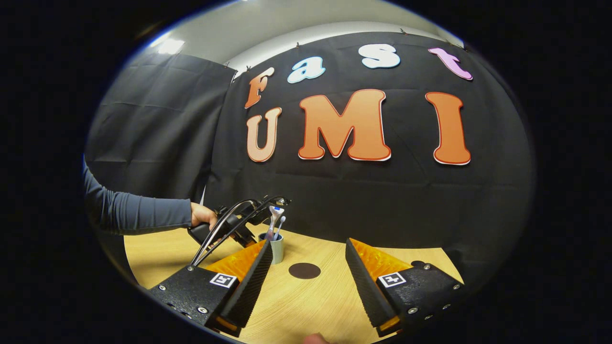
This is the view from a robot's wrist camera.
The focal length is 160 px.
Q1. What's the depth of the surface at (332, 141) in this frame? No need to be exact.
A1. 53 centimeters

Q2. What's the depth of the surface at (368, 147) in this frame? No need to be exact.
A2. 47 centimeters

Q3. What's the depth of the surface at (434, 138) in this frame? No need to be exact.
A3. 35 centimeters

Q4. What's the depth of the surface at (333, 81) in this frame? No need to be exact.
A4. 51 centimeters

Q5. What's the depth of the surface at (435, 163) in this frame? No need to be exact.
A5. 36 centimeters

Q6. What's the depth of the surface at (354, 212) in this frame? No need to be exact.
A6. 52 centimeters

